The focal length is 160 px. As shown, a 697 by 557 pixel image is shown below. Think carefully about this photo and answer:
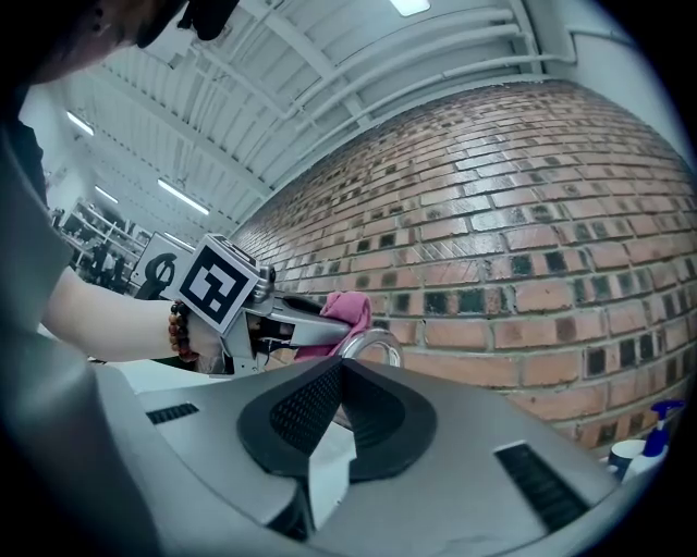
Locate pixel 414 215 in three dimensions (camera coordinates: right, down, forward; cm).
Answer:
(19.9, -16.8, 42.3)

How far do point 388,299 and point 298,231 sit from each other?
2.095 ft

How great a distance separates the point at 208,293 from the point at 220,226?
14.989ft

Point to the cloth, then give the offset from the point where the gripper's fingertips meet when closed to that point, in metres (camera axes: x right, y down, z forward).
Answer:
[349,309], offset (0.014, -0.014, 0.085)

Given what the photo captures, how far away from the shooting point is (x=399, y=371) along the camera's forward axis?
8.0cm

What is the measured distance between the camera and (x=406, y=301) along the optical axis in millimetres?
341

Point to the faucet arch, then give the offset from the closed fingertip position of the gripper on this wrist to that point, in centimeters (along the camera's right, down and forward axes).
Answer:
(376, 342), offset (4.8, 2.9, 8.7)

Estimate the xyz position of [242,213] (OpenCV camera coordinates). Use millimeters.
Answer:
(-2012, -1251, 2878)

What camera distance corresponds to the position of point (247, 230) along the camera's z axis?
6.079ft

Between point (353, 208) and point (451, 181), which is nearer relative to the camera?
point (451, 181)

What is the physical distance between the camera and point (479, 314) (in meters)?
0.242

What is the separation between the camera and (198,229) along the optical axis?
349.7 cm

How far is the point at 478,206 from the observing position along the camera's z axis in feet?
1.032

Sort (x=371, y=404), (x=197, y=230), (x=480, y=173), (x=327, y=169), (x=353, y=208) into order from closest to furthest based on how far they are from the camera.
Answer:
(x=371, y=404), (x=480, y=173), (x=353, y=208), (x=327, y=169), (x=197, y=230)

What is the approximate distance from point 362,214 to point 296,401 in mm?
581

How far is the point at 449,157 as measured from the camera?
42.8cm

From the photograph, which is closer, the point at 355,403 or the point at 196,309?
the point at 355,403

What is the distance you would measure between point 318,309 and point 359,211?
0.471m

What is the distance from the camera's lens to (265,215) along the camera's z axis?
155.5 cm
